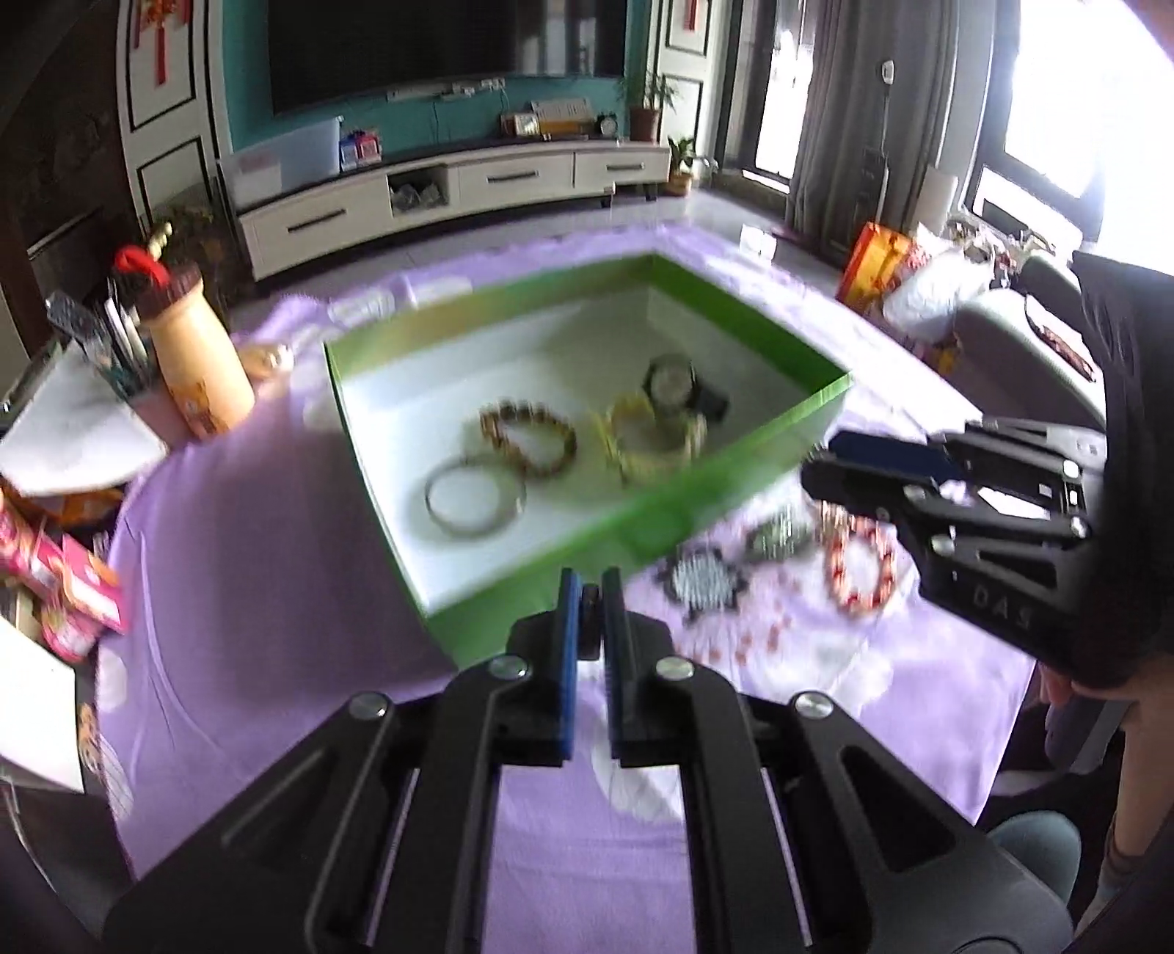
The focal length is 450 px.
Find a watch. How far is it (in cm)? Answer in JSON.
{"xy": [674, 389], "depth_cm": 25.9}
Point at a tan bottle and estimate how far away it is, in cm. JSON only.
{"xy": [226, 392], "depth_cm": 28.0}
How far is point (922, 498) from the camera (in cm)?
11.5
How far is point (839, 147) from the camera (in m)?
1.594
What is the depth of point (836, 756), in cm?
5.3
